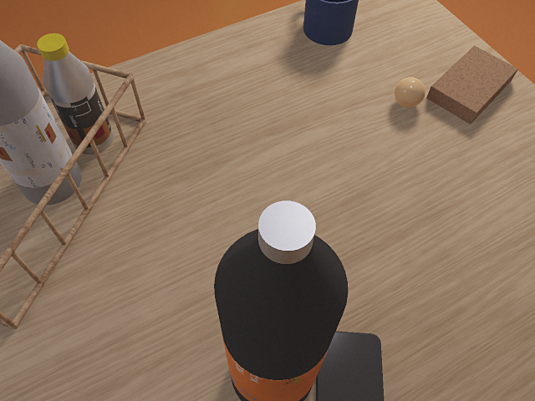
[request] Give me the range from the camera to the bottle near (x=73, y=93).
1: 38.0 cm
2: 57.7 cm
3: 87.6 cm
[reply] 2
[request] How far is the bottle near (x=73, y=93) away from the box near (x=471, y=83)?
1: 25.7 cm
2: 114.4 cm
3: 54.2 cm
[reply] 3
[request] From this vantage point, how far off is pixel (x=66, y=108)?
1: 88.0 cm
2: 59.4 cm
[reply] 2
